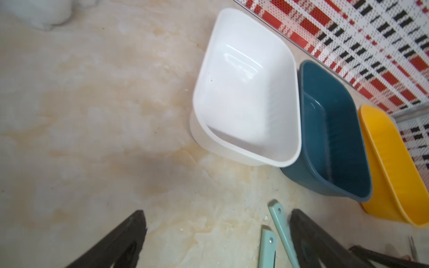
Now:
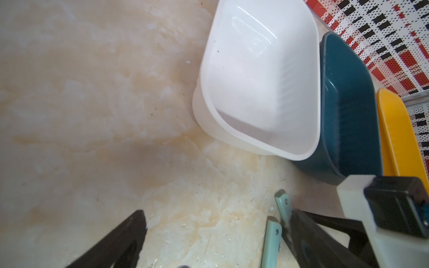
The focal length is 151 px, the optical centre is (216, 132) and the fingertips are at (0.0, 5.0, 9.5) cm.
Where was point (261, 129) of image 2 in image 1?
[251, 143]
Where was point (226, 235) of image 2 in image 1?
[222, 242]
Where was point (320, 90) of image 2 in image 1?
[299, 107]
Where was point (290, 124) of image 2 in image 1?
[276, 137]
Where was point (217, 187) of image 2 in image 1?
[212, 196]
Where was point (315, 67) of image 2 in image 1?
[294, 88]
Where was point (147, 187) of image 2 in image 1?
[149, 194]
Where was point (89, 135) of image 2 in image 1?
[104, 149]
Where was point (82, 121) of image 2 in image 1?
[99, 138]
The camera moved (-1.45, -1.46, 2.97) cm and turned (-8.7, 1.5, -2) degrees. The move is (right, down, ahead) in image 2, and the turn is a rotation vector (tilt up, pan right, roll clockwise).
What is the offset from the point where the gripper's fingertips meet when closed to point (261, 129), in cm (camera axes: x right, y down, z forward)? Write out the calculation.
Match in image 1: (251, 143)
Lens distortion: small
With the camera's turn undone = (251, 143) rotated by (8.7, -1.5, 2) degrees = (247, 121)
Shift in x = 247 − 261 = -14 px
Pixels from centre = 247 − 216 = 31 px
Depth = (focal length × move right − pixels from centre × move ahead) / shift = (151 × (-1.45) − 31 × 2.97) / (-14) = (-218.95 − 92.07) / (-14) = -311.02 / (-14) = 22.2 cm
Right of the camera = (x − centre x) × depth / focal length = (261 − 216) × 22.2 / 151 = 6.6 cm
Down from the camera = (y − centre y) × depth / focal length = (129 − 132) × 22.2 / 151 = -0.4 cm
Offset = (right, down, depth) − fingertips = (6.6, -0.4, 22.2) − (0.0, 5.0, 9.5) = (6.6, -5.4, 12.7) cm
Between the fingers? no
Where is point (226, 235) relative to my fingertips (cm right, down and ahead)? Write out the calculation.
Match in image 1: (222, 242)
Lens distortion: small
With the camera's turn undone = (222, 242) rotated by (8.7, -1.5, 2) degrees = (215, 210)
Shift in y = 210 − 235 = -25 px
Pixels from centre = 210 − 132 = 78 px
Depth = (focal length × move down − pixels from centre × move ahead) / shift = (151 × (-1.46) − 78 × 2.97) / (-25) = (-220.46 − 231.66) / (-25) = -452.12 / (-25) = 18.1 cm
Right of the camera ≈ 1.2 cm
Down from the camera ≈ 11.6 cm
Offset = (right, down, depth) − fingertips = (1.2, 11.6, 18.1) − (0.0, 5.0, 9.5) = (1.2, 6.6, 8.6) cm
Between the fingers? no
